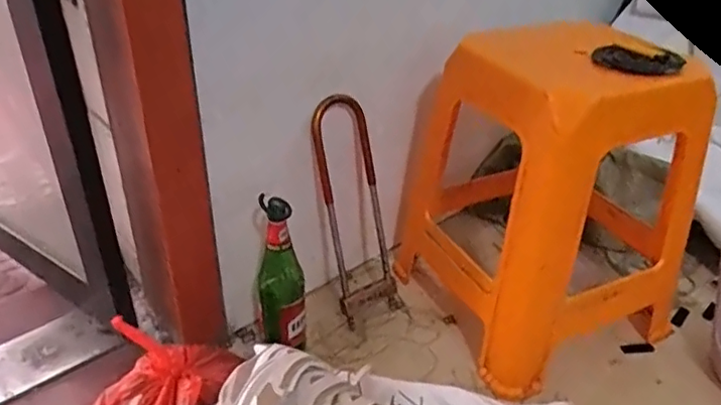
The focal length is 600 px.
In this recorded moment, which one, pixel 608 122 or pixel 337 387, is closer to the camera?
pixel 337 387

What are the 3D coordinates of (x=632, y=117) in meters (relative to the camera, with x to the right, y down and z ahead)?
(0.342, -0.107, 0.759)

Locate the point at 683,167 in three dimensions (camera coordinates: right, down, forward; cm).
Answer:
(46.3, -5.0, 86.9)

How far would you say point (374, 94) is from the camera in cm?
136.5

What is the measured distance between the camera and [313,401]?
1.963 feet

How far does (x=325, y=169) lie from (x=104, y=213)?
49.4 cm

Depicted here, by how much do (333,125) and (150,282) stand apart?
40.5 cm

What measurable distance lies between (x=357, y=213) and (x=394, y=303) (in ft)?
0.589

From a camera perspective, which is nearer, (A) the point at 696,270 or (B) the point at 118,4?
(B) the point at 118,4

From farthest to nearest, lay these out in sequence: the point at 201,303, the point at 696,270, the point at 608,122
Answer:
the point at 696,270, the point at 201,303, the point at 608,122

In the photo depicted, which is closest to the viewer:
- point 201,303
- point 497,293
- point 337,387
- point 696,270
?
point 337,387

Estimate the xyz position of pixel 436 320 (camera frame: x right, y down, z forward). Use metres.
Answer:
(0.131, 0.205, 1.044)

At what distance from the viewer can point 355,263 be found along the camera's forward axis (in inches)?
45.16

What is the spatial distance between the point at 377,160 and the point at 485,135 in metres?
0.343

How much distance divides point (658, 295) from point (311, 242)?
0.591 meters

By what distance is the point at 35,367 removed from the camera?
0.877m

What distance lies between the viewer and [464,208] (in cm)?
128.4

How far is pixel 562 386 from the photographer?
97.1 cm

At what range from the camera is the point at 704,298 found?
3.713 feet

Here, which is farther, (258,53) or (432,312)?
(432,312)

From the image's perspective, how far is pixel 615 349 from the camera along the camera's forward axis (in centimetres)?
96.9

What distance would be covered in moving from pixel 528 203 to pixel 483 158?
0.458 metres

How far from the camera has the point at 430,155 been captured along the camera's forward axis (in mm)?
1047
